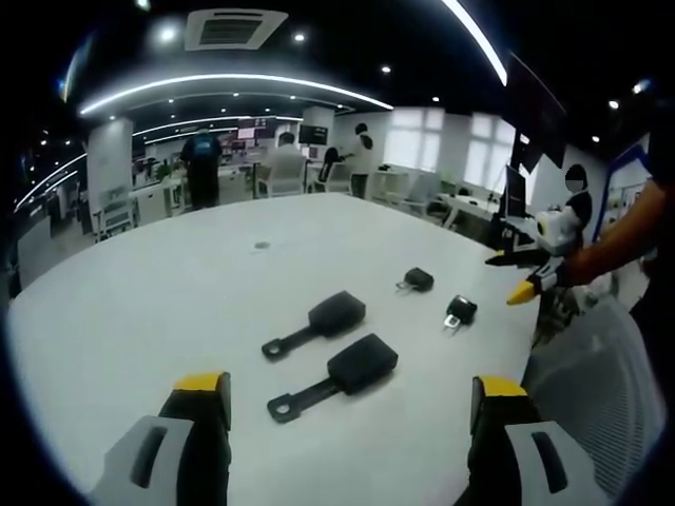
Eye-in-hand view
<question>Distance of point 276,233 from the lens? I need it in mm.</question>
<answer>668 mm.</answer>
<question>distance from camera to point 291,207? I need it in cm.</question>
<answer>100.1 cm.</answer>
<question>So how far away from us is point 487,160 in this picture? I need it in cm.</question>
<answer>328.1 cm.</answer>
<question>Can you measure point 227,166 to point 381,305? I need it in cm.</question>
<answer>375.2 cm.</answer>
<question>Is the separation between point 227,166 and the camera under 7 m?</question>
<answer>Yes.</answer>
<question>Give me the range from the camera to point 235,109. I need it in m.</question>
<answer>4.374 m.</answer>
